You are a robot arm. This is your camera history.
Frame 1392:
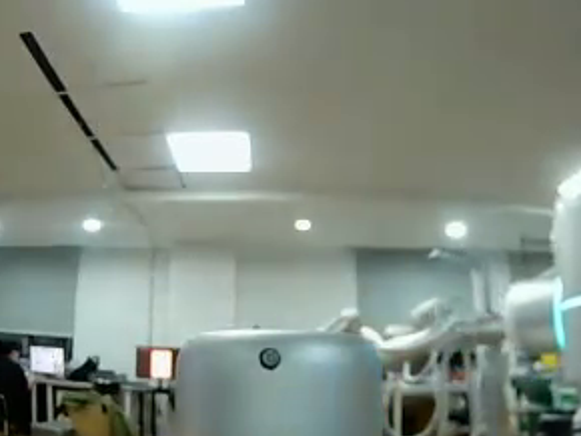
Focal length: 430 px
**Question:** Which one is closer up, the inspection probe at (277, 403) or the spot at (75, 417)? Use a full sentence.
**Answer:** Between the inspection probe at (277, 403) and the spot at (75, 417), the one more in the foreground is the inspection probe at (277, 403).

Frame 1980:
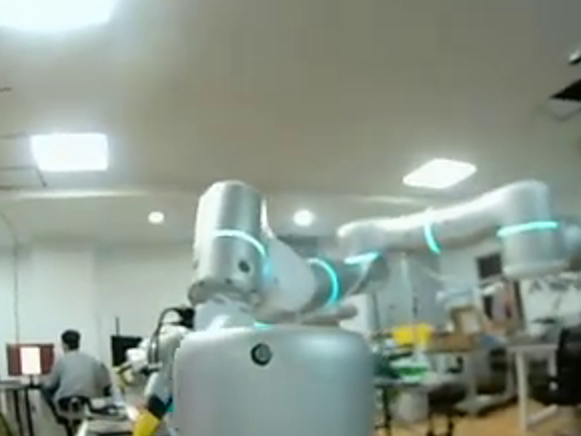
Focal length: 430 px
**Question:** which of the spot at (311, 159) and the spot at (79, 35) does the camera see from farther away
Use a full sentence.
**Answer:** Checking the spot at (311, 159) against the spot at (79, 35), the farther from the camera turns out to be the spot at (311, 159).

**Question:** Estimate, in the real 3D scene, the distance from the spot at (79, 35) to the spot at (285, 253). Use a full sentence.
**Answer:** The estimated distance from the spot at (285, 253) to the spot at (79, 35) is 1.95 m.

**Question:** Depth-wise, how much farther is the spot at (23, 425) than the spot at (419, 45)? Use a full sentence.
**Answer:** The offset in depth of the spot at (23, 425) relative to the spot at (419, 45) is 1.20 m.

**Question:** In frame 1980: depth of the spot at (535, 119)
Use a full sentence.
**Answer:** The depth of the spot at (535, 119) is 3.19 m.

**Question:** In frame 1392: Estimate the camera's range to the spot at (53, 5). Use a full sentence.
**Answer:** The spot at (53, 5) sits 1.63 m from the camera.

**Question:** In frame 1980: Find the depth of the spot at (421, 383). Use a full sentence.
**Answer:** Seen from the camera, the spot at (421, 383) lies at a depth of 2.14 m.

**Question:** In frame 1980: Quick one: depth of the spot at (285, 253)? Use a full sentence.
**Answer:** Seen from the camera, the spot at (285, 253) lies at a depth of 0.64 m.

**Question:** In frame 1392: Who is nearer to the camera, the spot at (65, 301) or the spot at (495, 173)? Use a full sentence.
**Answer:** Of the spot at (65, 301) and the spot at (495, 173), nearest the camera position is the spot at (495, 173).

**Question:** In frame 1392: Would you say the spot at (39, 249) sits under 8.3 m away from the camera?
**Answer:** yes

